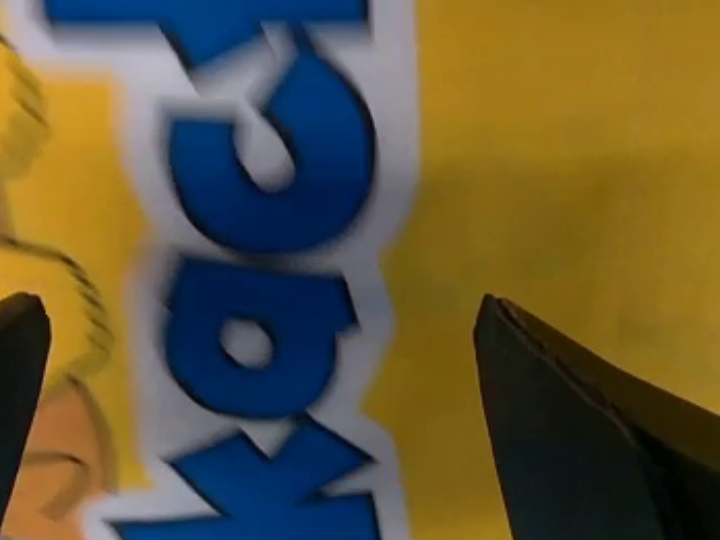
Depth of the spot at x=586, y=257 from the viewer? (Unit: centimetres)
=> 16.9 centimetres
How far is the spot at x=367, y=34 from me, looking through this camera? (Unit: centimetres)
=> 15.0 centimetres
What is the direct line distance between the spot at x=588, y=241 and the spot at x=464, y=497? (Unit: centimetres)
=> 7.4 centimetres
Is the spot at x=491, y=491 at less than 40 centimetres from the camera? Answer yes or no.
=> yes
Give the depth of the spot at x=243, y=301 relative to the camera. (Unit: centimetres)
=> 18.1 centimetres
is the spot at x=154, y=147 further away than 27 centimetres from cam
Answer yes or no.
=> no
